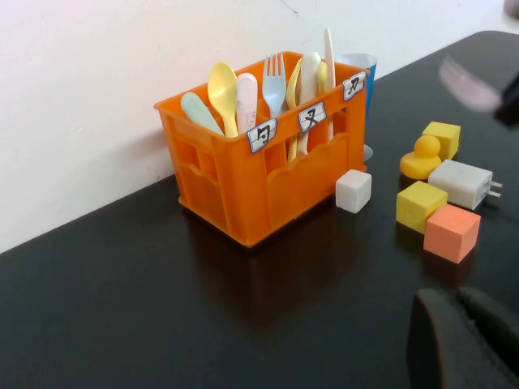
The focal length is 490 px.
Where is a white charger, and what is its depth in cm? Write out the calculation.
Location: (467, 184)
Edges: (430, 175), (499, 195)
Size in pixels = √((499 - 430)² + (195 - 175)²) = 72 px
True size ≈ 7.5 cm
Depth = focal length × true size / size in pixels = 490 × 7.5 / 72 = 51.0 cm
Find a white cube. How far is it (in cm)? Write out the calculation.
Location: (353, 185)
Edges: (353, 169), (353, 212)
Size in pixels = 212 - 169 = 43 px
True size ≈ 5.0 cm
Depth = focal length × true size / size in pixels = 490 × 5.0 / 43 = 57.0 cm
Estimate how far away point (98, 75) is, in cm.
56.5
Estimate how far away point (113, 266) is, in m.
0.525
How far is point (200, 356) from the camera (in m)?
0.412
